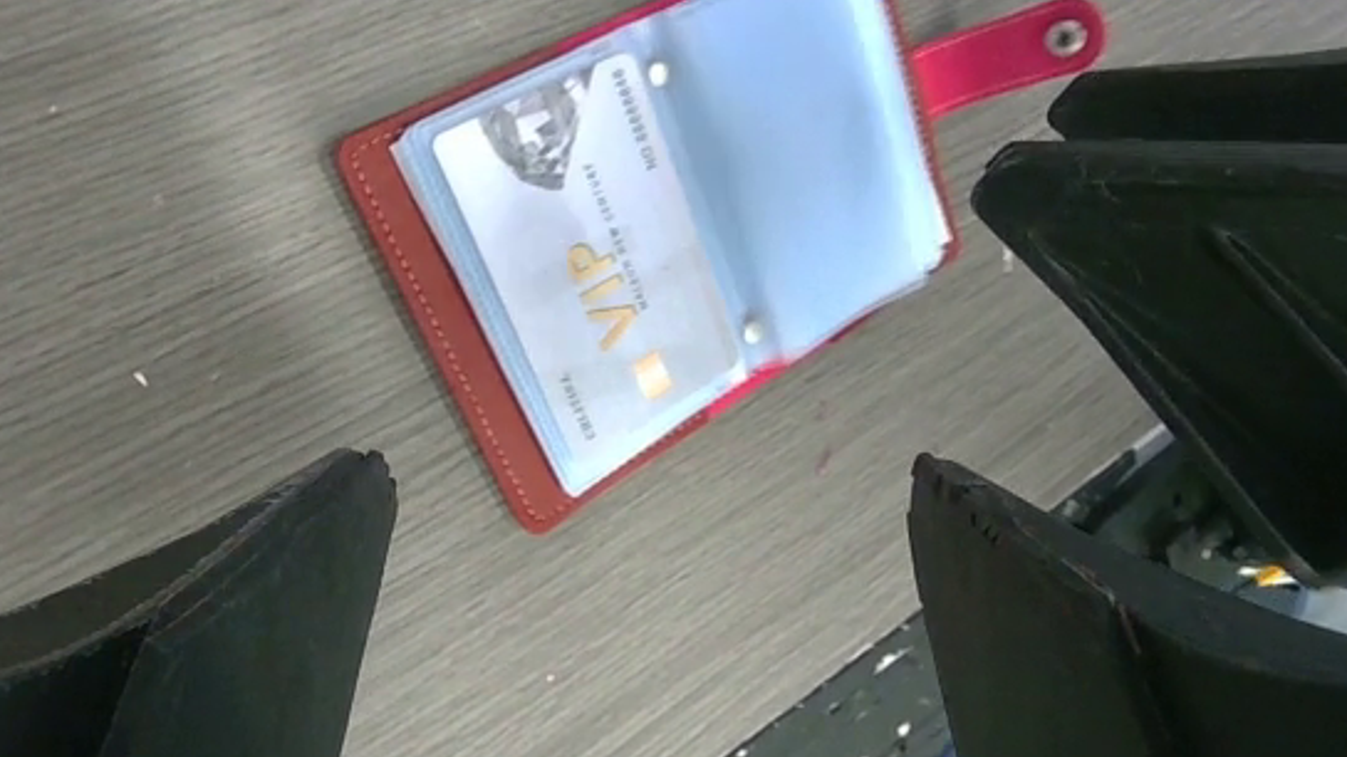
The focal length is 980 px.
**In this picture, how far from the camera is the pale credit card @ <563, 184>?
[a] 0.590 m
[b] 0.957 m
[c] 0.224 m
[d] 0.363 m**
c

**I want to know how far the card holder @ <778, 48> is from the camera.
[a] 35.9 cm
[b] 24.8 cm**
b

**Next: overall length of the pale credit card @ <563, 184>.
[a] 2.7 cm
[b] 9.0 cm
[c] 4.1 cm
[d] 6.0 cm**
b

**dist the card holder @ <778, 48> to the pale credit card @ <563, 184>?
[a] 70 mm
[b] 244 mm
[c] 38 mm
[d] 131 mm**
a

